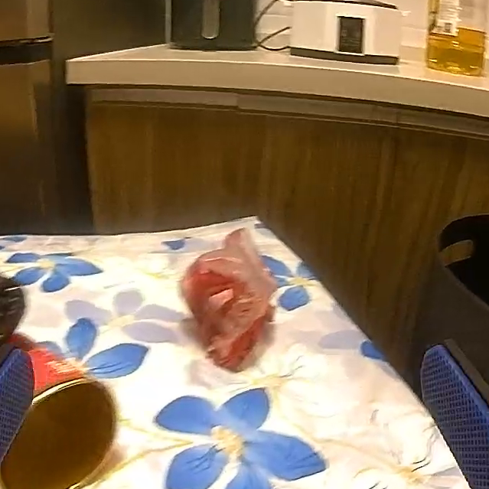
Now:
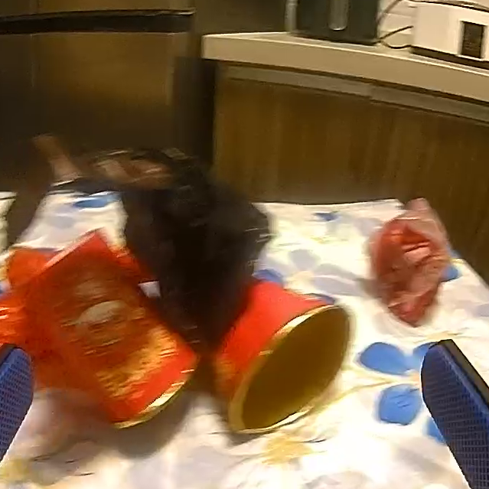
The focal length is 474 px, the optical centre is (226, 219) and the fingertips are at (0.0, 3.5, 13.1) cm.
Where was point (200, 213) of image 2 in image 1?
out of view
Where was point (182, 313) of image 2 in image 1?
out of view
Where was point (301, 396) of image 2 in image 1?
[74, 467]
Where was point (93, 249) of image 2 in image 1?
out of view
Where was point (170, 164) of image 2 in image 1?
out of view
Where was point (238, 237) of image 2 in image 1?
out of view
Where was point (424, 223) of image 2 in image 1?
[227, 263]
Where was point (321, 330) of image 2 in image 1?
[73, 404]
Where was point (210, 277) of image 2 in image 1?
out of view
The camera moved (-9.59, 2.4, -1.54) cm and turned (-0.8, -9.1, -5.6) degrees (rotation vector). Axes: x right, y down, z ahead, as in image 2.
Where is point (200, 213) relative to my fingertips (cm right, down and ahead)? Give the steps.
Match in image 1: out of view, so can't triangulate
Depth by eye ≈ 21.8 cm
Right of the camera = (x − centre x) × depth / focal length = (200 − 226) × 21.8 / 474 = -1.2 cm
Down from the camera = (y − centre y) × depth / focal length = (213 − 219) × 21.8 / 474 = -0.3 cm
From the fingertips = (right, down, depth) − fingertips = (-1.2, -0.3, 21.8) − (0.0, 3.5, 13.1) = (-1.2, -3.8, 8.7) cm
Between the fingers? no
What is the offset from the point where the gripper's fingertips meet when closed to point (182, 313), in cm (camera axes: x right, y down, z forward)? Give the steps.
Match in image 1: out of view, so can't triangulate
Depth by eye ≈ 23.7 cm
Right of the camera = (x − centre x) × depth / focal length = (182 − 226) × 23.7 / 474 = -2.2 cm
Down from the camera = (y − centre y) × depth / focal length = (313 − 219) × 23.7 / 474 = 4.7 cm
From the fingertips = (right, down, depth) − fingertips = (-2.2, 4.7, 23.7) − (0.0, 3.5, 13.1) = (-2.2, 1.2, 10.6) cm
Between the fingers? no
